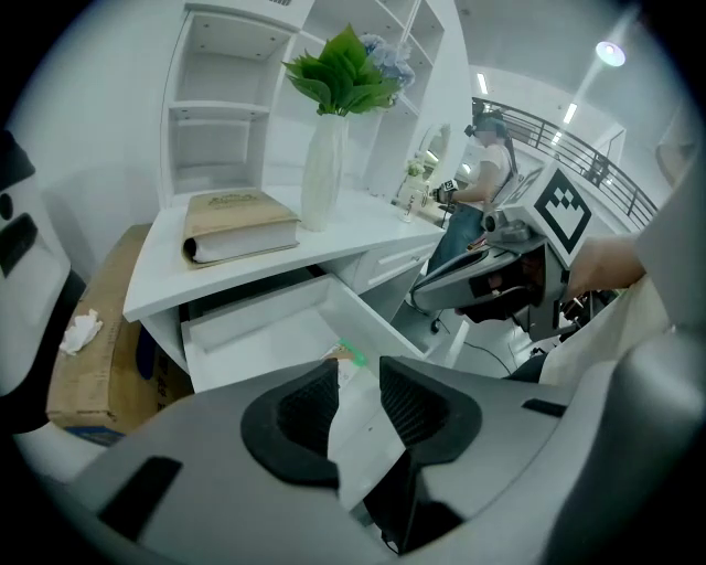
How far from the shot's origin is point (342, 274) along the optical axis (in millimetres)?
426

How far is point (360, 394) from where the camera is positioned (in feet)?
0.917

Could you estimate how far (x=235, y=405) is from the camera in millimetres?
43

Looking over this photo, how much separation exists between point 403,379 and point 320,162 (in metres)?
0.303

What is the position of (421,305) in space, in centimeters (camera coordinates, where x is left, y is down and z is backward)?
(-7.1, 2.6, -16.8)

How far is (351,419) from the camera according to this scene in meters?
0.241

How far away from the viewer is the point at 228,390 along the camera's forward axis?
0.051 m

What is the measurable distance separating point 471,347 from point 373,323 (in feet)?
4.915

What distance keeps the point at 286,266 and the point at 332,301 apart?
0.224 m

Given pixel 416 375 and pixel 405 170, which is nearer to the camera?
pixel 416 375

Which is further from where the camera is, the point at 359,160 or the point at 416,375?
the point at 359,160

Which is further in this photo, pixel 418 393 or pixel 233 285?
pixel 233 285

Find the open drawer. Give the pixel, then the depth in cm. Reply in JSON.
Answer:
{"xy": [259, 330], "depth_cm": 32.6}

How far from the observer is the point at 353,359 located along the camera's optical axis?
31.5 centimetres

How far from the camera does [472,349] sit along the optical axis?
4.183ft

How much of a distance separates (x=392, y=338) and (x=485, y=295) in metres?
0.224

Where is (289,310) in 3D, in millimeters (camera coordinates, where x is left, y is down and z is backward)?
(151, 71, -371)

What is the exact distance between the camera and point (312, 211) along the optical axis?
290 millimetres
